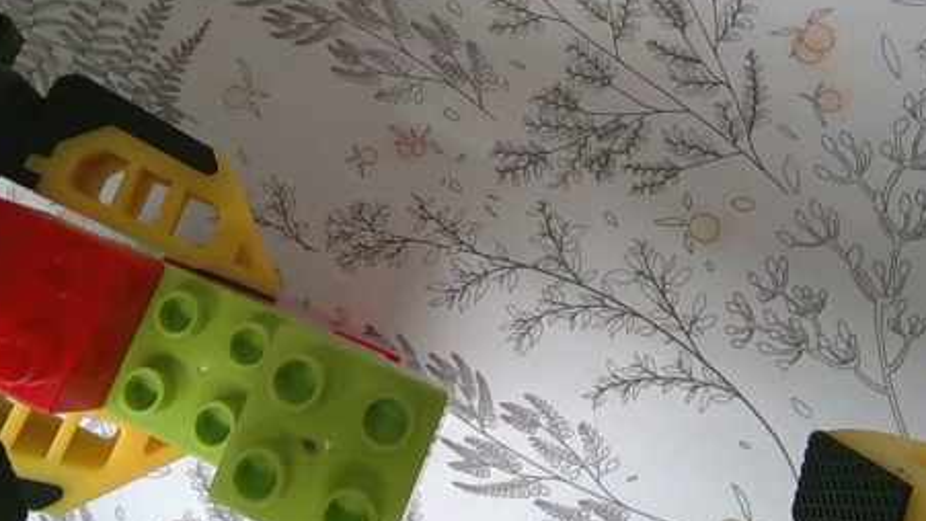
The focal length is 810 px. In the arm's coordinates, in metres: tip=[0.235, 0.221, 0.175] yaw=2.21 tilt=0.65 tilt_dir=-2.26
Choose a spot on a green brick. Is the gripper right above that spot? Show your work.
Green brick: at (323, 458)
Going straight down, the gripper lands at: (453, 426)
Error right in the image: about -0.022 m
Error up in the image: about -0.005 m
Image right, in the arm's axes = (cos(yaw), sin(yaw)) = (cos(2.21), sin(2.21)) = (-0.597, 0.803)
Image up, in the arm's axes = (-sin(yaw), cos(yaw)) = (-0.803, -0.597)
Move = error right * image right + error up * image up = -0.022 * (-0.597, 0.803) + (-0.005) * (-0.803, -0.597) = (0.017, -0.015) m
New position = tip + move = (0.235, 0.221) + (0.017, -0.015) = (0.252, 0.206) m
Distance to move = sqrt(0.017^2 + (-0.015)^2) = 0.023 m
Lined up (within 0.02 m)? 0.023 >= 0.02, so no
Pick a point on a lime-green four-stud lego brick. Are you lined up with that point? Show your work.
Lime-green four-stud lego brick: at (181, 386)
Going straight down, the gripper lands at: (453, 426)
Error right in the image: about -0.052 m
Error up in the image: about 0.007 m
Image right, in the arm's axes = (cos(yaw), sin(yaw)) = (cos(2.21), sin(2.21)) = (-0.597, 0.803)
Image up, in the arm's axes = (-sin(yaw), cos(yaw)) = (-0.803, -0.597)
Move = error right * image right + error up * image up = -0.052 * (-0.597, 0.803) + 0.007 * (-0.803, -0.597) = (0.025, -0.046) m
New position = tip + move = (0.235, 0.221) + (0.025, -0.046) = (0.260, 0.175) m
Distance to move = sqrt(0.025^2 + (-0.046)^2) = 0.052 m
Lined up (within 0.02 m)? 0.052 >= 0.02, so no
